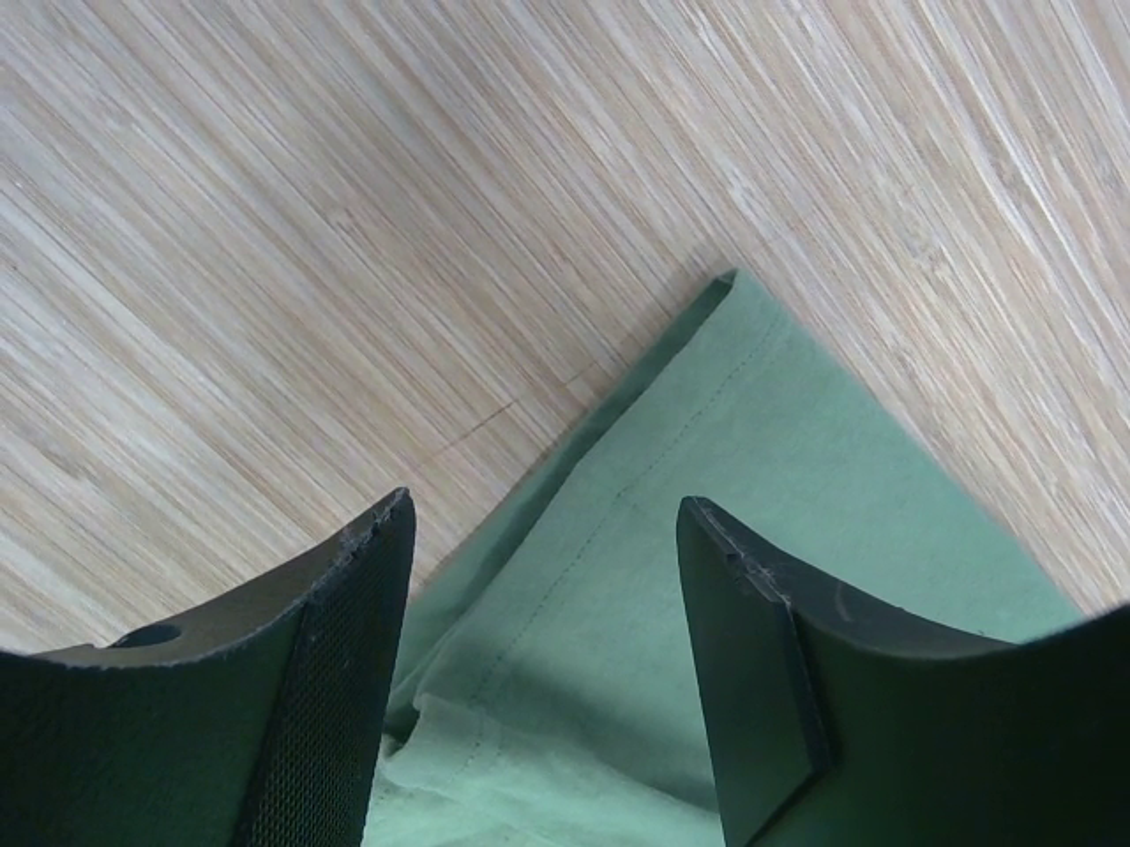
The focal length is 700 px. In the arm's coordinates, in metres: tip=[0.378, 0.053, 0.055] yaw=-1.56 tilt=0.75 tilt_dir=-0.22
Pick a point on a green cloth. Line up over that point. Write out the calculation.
Green cloth: pixel (548, 722)
Going straight down, the gripper lands at: (520, 471)
Gap right in the picture ≈ 0.007 m
Gap up in the picture ≈ -0.072 m
Picture right, in the arm's axes = (cos(yaw), sin(yaw)) = (cos(-1.56), sin(-1.56)) = (0.011, -1.000)
Picture up, in the arm's axes = (-sin(yaw), cos(yaw)) = (1.000, 0.011)
Move = gap right × picture right + gap up × picture up = 0.007 × (0.011, -1.000) + (-0.072) × (1.000, 0.011) = (-0.072, -0.008) m
New position = tip + move = (0.378, 0.053) + (-0.072, -0.008) = (0.306, 0.045) m
Distance to move = √((-0.072)² + (-0.008)²) = 0.072 m
Lined up before moving (within 0.02 m)? 0.072 ≥ 0.02, so no
